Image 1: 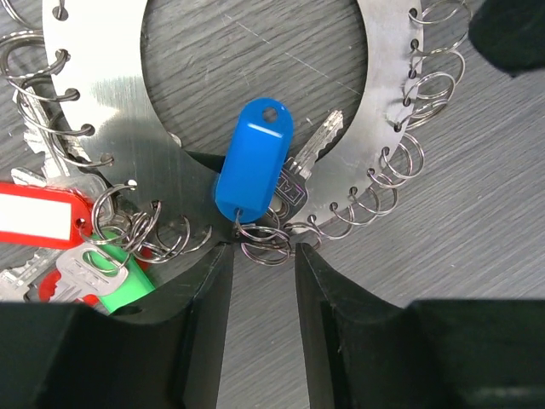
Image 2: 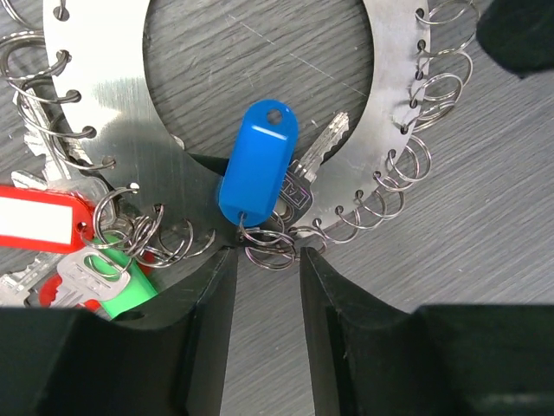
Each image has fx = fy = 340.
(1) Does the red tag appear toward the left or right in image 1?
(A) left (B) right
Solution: (A)
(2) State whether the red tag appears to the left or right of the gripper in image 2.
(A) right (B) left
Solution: (B)
